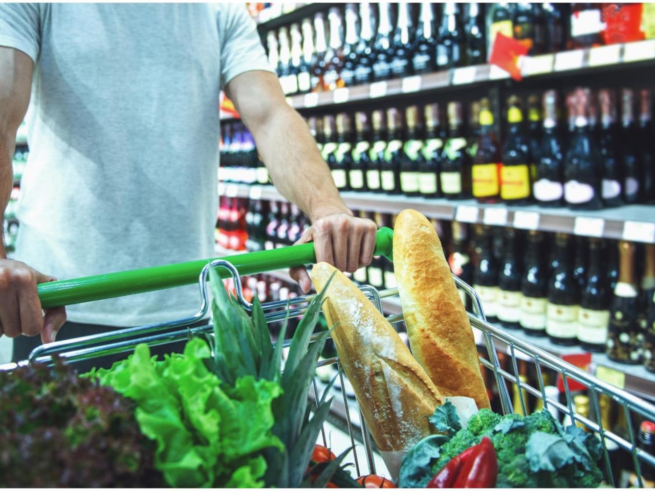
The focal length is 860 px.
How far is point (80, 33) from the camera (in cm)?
145.8
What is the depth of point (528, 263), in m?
2.196
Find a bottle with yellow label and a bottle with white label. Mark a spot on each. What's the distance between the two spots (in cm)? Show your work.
Bottle with yellow label: at (516, 159), depth ~ 219.1 cm
Bottle with white label: at (594, 301), depth ~ 203.7 cm
Gap in the image plane ~ 38.1 cm
Depth gap = 219.1 - 203.7 = 15.4 cm
Total distance = sqrt(gap in the image plane**2 + depth gap**2) = sqrt(38.1**2 + 15.4**2) = 41.1 cm
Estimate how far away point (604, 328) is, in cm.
192.8
